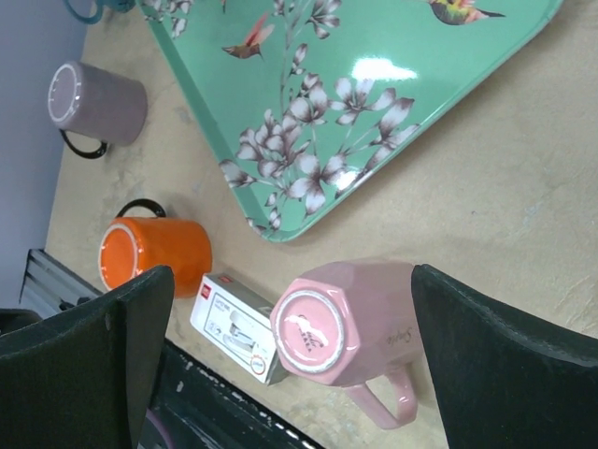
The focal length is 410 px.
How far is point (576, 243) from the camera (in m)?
0.25
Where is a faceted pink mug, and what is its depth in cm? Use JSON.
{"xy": [345, 325], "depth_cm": 22.1}
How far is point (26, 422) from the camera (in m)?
0.07
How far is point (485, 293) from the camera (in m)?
0.28
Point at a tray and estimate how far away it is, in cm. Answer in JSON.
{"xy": [320, 79], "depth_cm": 36.6}
